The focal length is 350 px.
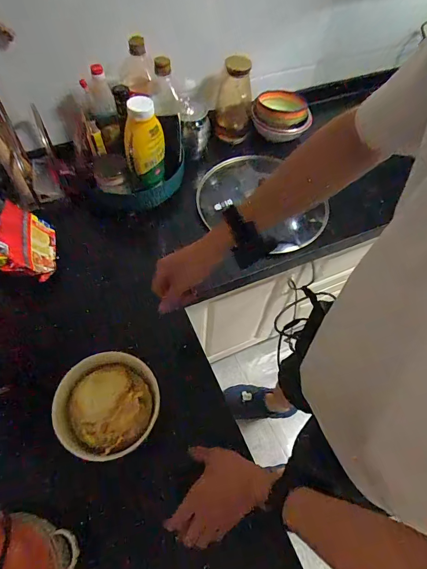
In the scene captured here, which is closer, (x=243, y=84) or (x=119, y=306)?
(x=119, y=306)

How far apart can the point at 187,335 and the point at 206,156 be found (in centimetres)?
52.2

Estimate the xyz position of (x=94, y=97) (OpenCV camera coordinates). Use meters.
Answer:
(-0.322, -0.505, 0.943)

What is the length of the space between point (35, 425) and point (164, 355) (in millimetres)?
342

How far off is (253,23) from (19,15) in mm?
606

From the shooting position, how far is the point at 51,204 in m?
0.859

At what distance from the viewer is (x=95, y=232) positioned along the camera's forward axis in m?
0.903

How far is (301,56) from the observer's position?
3.444 feet

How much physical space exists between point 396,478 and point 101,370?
438 millimetres

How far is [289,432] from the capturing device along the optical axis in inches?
52.97

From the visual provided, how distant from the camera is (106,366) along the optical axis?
582mm

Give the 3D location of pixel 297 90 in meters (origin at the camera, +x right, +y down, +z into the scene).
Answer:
(0.265, -0.613, 1.121)

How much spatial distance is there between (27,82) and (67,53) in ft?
0.496

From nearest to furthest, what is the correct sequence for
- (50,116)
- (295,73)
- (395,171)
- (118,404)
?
1. (118,404)
2. (395,171)
3. (50,116)
4. (295,73)

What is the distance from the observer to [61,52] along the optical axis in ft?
2.376

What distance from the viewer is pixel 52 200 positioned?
86.7 centimetres

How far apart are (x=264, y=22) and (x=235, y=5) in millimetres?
101

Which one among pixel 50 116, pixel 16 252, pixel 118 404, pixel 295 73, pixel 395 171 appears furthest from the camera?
pixel 295 73

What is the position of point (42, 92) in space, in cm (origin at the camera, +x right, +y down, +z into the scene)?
(-42.3, -47.3, 86.0)

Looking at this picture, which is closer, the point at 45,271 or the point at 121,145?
the point at 45,271

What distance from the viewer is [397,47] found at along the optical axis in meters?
1.148

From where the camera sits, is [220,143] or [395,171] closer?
[395,171]

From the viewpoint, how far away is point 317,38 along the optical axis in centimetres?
103.6
